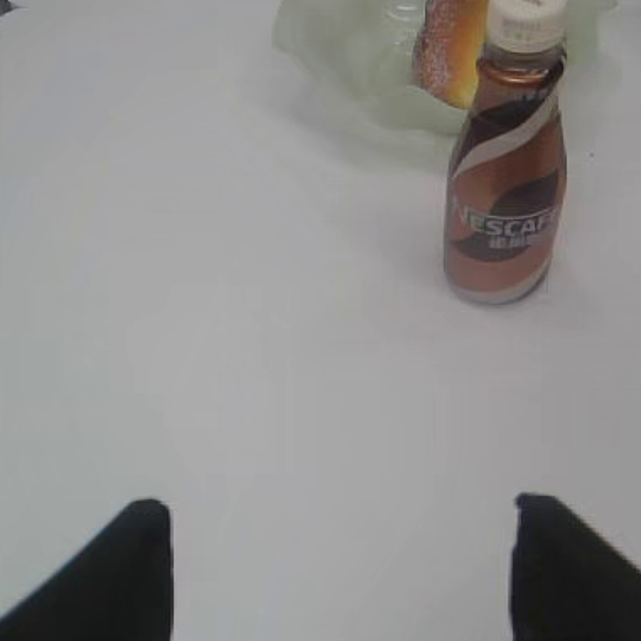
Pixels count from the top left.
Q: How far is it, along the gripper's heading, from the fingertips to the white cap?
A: 258 millimetres ahead.
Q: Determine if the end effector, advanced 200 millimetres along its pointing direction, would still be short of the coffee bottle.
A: Yes
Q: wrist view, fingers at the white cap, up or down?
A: Head up to aim at the white cap.
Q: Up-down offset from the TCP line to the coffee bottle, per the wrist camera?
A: Target offset 11 millimetres up.
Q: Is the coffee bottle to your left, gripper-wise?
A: No
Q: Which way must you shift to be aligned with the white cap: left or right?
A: It's right for the white cap.
